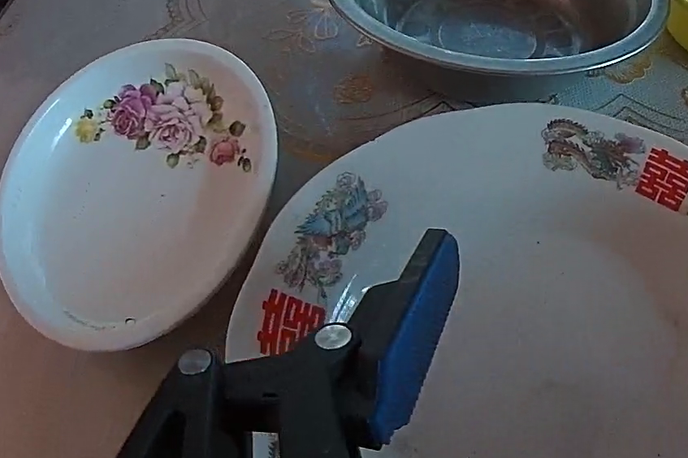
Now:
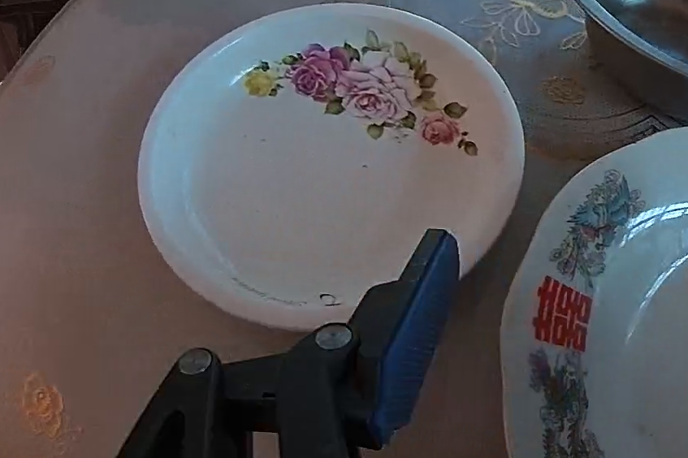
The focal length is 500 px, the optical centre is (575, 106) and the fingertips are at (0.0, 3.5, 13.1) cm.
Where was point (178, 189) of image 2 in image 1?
[23, 240]
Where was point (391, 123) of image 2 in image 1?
[185, 150]
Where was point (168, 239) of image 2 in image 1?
[16, 287]
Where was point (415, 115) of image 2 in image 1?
[206, 139]
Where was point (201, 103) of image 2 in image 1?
[40, 158]
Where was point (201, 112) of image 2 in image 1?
[39, 166]
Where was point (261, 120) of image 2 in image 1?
[87, 165]
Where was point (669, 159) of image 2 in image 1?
[417, 152]
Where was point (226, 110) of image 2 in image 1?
[60, 160]
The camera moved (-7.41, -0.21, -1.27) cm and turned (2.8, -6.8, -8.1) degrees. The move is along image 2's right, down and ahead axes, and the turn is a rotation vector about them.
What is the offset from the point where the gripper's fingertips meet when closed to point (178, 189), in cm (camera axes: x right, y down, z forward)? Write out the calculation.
Match in image 1: (23, 240)
Lens distortion: too large to triangulate
Estimated depth ≈ 13.4 cm
Right of the camera ≈ -14.1 cm
Down from the camera ≈ 3.0 cm
Offset = (right, down, depth) - fingertips = (-14.1, 3.0, 13.4) - (0.0, 3.5, 13.1) = (-14.1, -0.5, 0.3) cm
Between the fingers? no
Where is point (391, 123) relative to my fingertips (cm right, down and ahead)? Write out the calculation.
Match in image 1: (185, 150)
Lens distortion: too large to triangulate
Estimated depth ≈ 20.3 cm
Right of the camera ≈ -7.9 cm
Down from the camera ≈ 0.7 cm
Offset = (right, down, depth) - fingertips = (-7.9, 0.7, 20.3) - (0.0, 3.5, 13.1) = (-7.9, -2.8, 7.2) cm
Between the fingers? no
